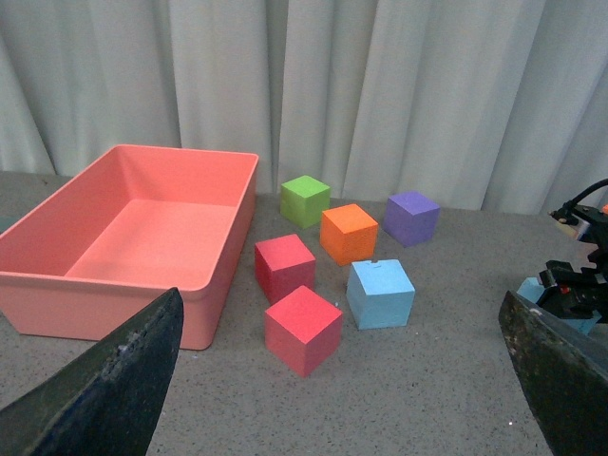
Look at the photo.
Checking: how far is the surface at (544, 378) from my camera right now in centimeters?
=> That's 8.3 centimeters.
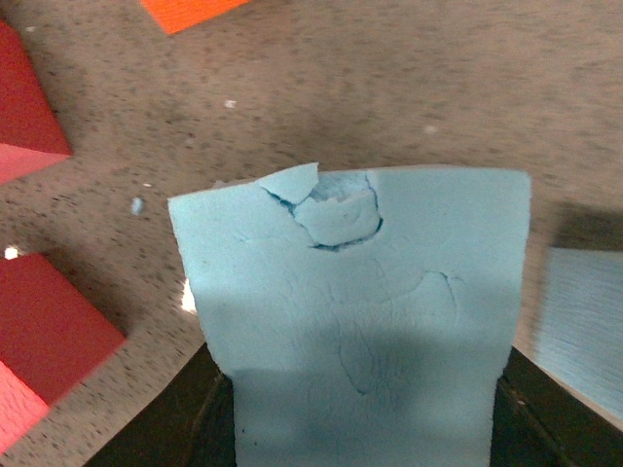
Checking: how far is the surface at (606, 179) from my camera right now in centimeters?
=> That's 17.2 centimeters.
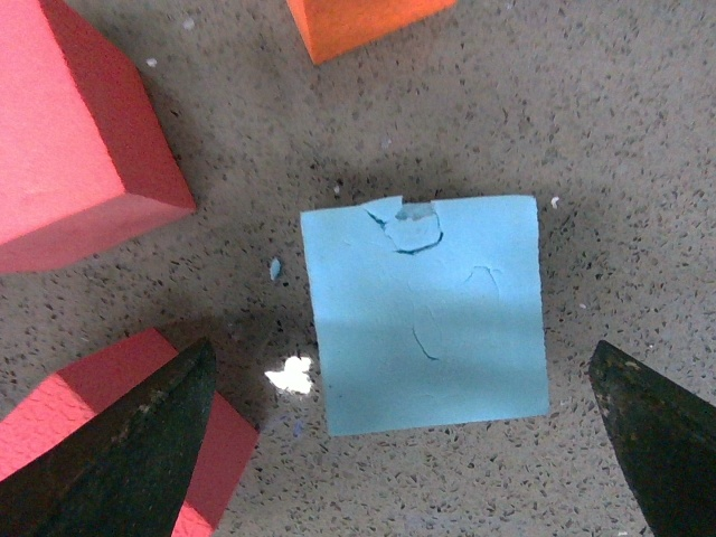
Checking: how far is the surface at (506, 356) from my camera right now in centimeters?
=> That's 10.9 centimeters.
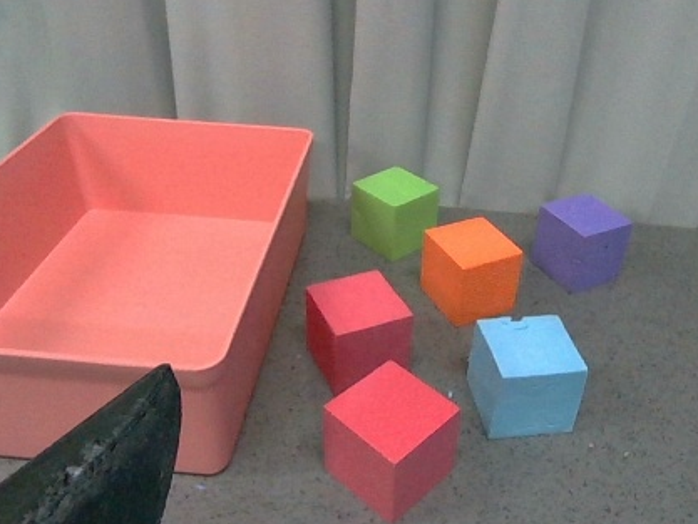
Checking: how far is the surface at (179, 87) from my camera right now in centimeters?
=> That's 68.6 centimeters.
